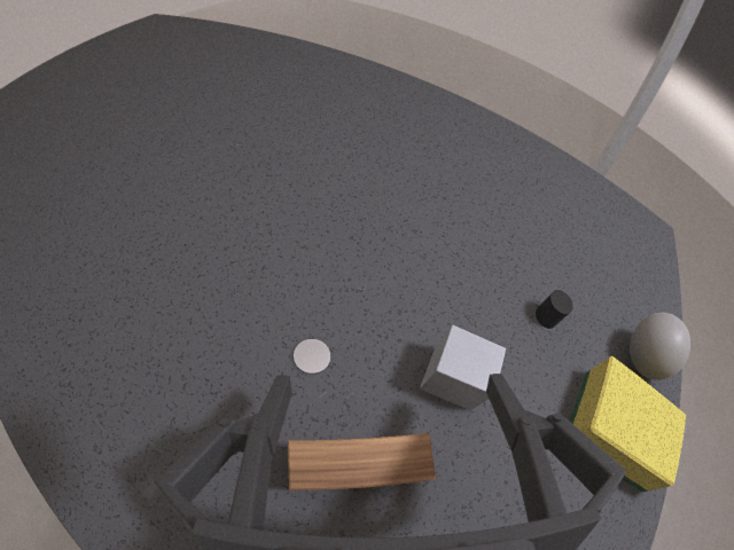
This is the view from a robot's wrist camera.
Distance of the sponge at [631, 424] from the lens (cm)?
Roughly 18.2 cm from the viewpoint.
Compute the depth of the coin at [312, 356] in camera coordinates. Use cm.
Somewhere near 22.0 cm.
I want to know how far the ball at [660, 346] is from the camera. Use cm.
Roughly 21.0 cm.
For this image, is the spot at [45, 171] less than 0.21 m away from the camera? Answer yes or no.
No.
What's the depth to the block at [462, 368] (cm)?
Maybe 19.3 cm.
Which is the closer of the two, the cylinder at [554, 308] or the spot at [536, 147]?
It's the cylinder at [554, 308].
